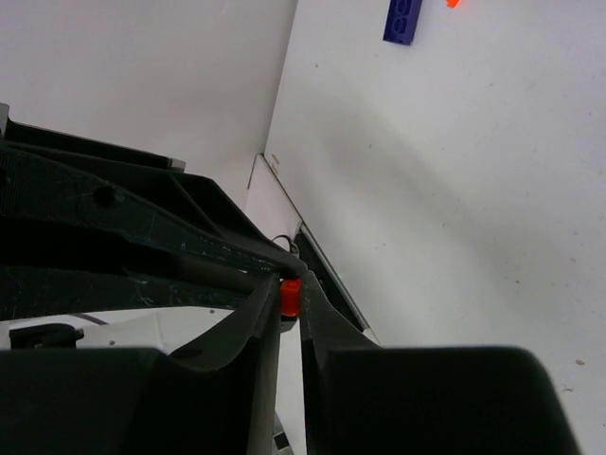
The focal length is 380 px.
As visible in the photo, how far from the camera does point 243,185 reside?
0.78 m

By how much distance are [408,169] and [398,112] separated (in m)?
0.06

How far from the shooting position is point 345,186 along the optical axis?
0.50 m

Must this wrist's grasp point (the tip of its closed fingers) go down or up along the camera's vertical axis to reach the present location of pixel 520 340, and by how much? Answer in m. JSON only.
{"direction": "down", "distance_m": 0.074}

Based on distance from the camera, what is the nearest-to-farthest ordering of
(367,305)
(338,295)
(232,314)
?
(232,314), (367,305), (338,295)

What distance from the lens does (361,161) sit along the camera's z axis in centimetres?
45.9

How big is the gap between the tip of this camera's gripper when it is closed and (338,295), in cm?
41.7

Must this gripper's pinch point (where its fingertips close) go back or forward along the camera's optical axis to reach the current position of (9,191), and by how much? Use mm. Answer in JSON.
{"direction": "back", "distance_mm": 27}

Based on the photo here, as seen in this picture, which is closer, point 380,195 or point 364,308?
point 380,195

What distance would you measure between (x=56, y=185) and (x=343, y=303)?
1.513 ft

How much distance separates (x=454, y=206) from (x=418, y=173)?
52 millimetres

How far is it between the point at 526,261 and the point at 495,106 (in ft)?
0.41

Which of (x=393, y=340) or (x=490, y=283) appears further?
(x=393, y=340)

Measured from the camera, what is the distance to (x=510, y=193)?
0.30m

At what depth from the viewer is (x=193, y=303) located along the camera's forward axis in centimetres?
14.9

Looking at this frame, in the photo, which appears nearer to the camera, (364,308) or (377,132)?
(377,132)

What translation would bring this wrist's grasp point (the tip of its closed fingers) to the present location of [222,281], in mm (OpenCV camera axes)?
(-30, 3, 11)

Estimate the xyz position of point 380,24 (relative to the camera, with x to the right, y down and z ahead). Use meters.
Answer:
(0.080, -0.218, 0.393)

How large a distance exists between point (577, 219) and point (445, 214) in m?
0.12

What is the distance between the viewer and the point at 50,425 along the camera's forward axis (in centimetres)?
3.0

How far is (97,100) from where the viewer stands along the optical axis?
20.43 inches

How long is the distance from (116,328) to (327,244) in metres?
0.30

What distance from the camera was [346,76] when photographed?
457 millimetres

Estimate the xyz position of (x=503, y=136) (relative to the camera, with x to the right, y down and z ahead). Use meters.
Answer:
(0.159, -0.075, 0.297)

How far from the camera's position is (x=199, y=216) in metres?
0.16

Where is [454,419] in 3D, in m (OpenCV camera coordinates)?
(0.012, 0.015, 0.030)

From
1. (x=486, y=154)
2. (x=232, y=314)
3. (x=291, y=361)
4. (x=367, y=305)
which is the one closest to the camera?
(x=232, y=314)
